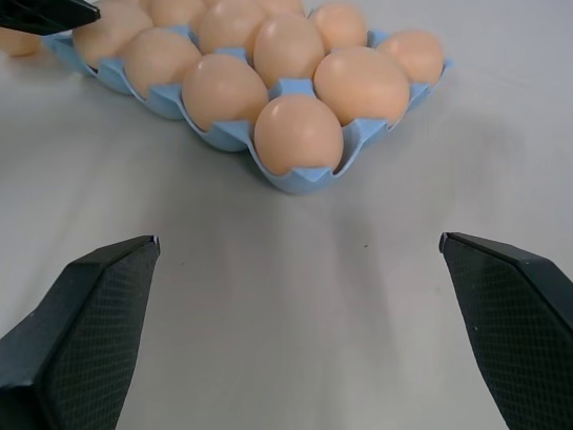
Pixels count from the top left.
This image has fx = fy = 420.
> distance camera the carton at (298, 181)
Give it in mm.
185 millimetres
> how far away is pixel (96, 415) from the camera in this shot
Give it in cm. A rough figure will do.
7 centimetres
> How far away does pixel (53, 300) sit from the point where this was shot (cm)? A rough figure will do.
7 centimetres
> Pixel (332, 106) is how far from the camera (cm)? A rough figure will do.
21 centimetres
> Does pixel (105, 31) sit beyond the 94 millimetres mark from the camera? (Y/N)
Y
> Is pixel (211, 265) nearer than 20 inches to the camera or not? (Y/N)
Y
